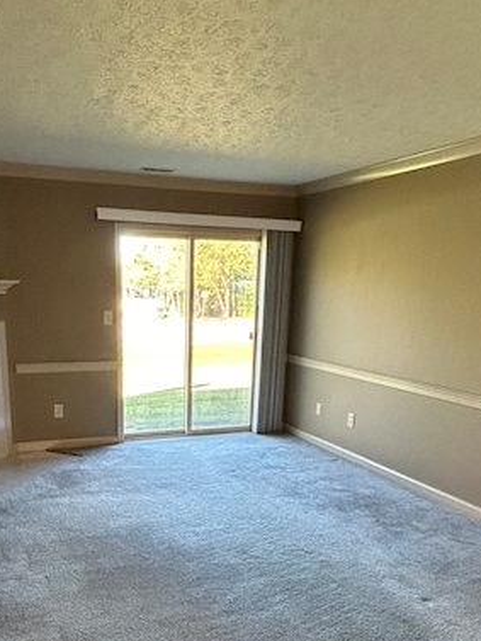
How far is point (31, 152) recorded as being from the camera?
443cm

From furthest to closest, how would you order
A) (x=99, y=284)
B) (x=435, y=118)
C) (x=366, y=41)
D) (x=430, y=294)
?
(x=99, y=284), (x=430, y=294), (x=435, y=118), (x=366, y=41)

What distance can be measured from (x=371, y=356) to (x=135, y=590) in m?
3.05

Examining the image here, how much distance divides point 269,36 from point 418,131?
179 centimetres

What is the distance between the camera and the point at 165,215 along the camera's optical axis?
5379 millimetres

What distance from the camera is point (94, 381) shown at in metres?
5.26

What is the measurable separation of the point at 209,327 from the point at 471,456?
2801mm

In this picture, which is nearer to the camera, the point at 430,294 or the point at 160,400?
the point at 430,294

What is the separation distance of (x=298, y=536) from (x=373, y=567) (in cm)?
52

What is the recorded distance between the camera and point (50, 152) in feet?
14.5

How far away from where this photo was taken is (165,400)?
5.94m

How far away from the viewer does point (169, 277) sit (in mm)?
5663

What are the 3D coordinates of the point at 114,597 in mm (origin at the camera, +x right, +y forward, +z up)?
(-621, 2539, -1374)

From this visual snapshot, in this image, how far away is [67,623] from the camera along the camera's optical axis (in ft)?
7.55

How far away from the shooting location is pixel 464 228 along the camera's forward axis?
13.8ft

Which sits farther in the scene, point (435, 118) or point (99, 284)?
point (99, 284)

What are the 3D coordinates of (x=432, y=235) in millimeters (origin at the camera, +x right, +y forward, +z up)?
(1337, 4461, 526)

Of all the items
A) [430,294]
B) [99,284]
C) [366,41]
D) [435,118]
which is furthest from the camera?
[99,284]

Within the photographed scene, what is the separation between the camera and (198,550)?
10.3 ft

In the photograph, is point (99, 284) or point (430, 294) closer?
point (430, 294)

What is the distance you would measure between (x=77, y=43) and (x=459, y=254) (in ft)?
9.35

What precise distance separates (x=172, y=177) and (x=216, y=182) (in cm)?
44

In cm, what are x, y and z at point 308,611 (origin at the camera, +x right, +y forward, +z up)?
(33, 255, -141)
